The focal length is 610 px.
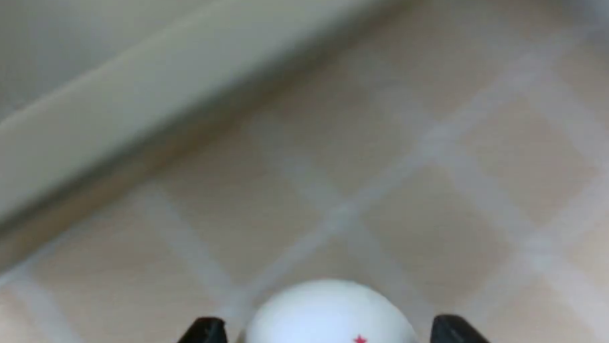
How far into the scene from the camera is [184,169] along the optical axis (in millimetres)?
192

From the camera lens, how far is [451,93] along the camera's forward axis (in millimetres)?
211

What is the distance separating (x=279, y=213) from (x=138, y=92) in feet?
0.32

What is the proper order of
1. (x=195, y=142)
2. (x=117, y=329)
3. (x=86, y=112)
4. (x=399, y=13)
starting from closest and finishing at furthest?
(x=86, y=112) → (x=117, y=329) → (x=195, y=142) → (x=399, y=13)

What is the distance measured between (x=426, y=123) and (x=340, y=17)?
0.344ft

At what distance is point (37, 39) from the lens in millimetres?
200

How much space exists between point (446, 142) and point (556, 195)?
4.0 cm

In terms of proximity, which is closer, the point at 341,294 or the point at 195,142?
the point at 341,294

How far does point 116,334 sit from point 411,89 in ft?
0.41

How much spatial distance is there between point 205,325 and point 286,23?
0.06 metres

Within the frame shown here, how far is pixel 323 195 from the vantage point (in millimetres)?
193

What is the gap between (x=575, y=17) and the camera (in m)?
0.22

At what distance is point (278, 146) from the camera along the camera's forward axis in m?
0.20

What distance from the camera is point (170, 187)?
189mm

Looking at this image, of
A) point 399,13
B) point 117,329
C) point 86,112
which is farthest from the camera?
point 399,13

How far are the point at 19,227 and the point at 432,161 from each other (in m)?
0.14

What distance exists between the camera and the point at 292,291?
11.6 centimetres

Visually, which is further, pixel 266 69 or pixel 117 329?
pixel 117 329

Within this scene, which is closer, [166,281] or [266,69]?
[266,69]

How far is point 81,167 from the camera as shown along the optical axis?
9.4cm

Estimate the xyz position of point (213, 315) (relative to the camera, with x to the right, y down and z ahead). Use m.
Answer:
(-0.027, 0.042, 0.177)

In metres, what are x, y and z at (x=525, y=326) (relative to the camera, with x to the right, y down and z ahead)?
(0.068, 0.048, 0.184)

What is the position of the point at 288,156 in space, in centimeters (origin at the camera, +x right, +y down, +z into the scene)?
(-0.5, -0.5, 19.7)
